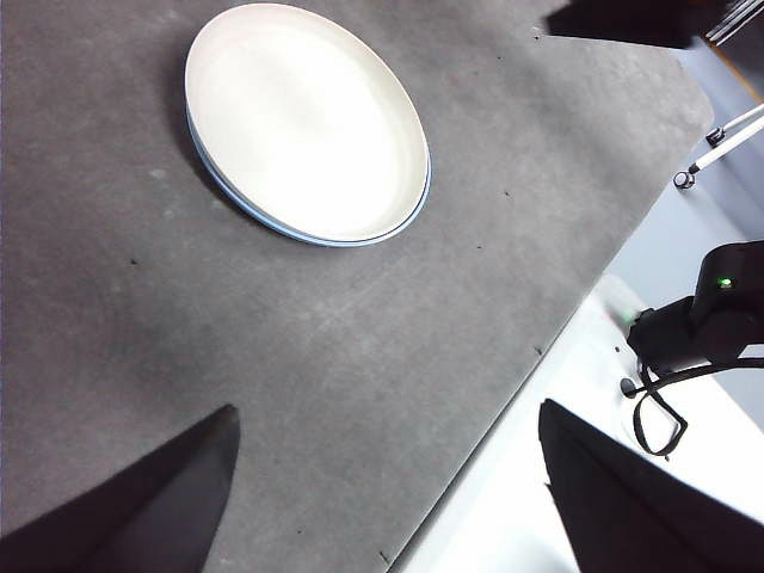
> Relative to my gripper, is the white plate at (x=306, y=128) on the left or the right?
Hmm, left.
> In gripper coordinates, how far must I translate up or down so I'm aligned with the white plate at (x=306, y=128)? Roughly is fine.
You'd move 4 centimeters up.
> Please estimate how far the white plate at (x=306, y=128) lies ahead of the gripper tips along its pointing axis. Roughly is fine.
Around 37 centimeters to go.
